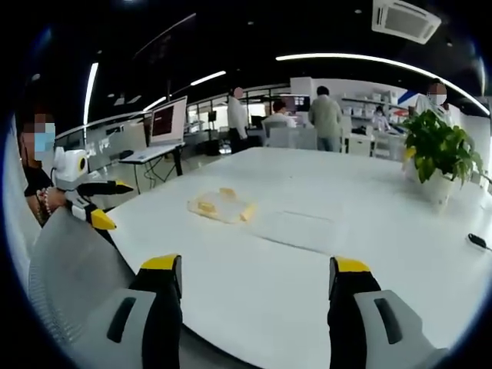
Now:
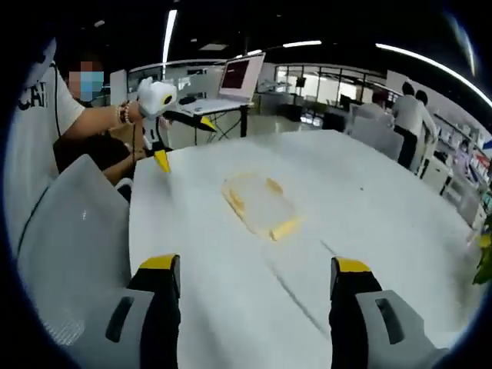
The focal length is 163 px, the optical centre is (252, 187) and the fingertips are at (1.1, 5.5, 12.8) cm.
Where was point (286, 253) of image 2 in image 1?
[258, 224]
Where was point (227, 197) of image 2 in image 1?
[195, 210]
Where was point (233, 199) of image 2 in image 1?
[203, 208]
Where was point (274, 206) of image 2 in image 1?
[233, 205]
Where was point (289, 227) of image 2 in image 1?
[251, 211]
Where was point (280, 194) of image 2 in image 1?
[233, 198]
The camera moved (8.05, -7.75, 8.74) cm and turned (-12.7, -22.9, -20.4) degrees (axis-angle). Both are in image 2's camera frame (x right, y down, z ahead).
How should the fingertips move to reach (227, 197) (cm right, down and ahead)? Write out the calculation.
Match in image 1: (195, 210)
Lens distortion: too large to triangulate
Depth ~ 35.4 cm
Right of the camera = (x - centre x) * depth / focal length = (227 - 252) * 35.4 / 163 = -5.4 cm
Down from the camera = (y - centre y) * depth / focal length = (197 - 187) * 35.4 / 163 = 2.2 cm
Offset = (right, down, depth) - fingertips = (-5.4, 2.2, 35.4) - (1.1, 5.5, 12.8) = (-6.5, -3.3, 22.6) cm
Between the fingers? no
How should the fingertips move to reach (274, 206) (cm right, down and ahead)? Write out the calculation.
Match in image 1: (233, 205)
Lens distortion: small
With the camera's turn undone = (233, 205) rotated by (12.7, 22.9, 20.4) degrees = (300, 173)
Disparity in y = 173 - 206 = -33 px
Pixels from centre = 173 - 187 = -14 px
Depth = (focal length * move down - pixels from centre * move ahead) / disparity = (163 * (-7.75) - (-14) * 8.74) / (-33) = (-1263.25 - (-122.36)) / (-33) = -1140.89 / (-33) = 34.6 cm
Right of the camera = (x - centre x) * depth / focal length = (274 - 252) * 34.6 / 163 = 4.7 cm
Down from the camera = (y - centre y) * depth / focal length = (206 - 187) * 34.6 / 163 = 4.0 cm
Offset = (right, down, depth) - fingertips = (4.7, 4.0, 34.6) - (1.1, 5.5, 12.8) = (3.6, -1.5, 21.8) cm
Between the fingers? no
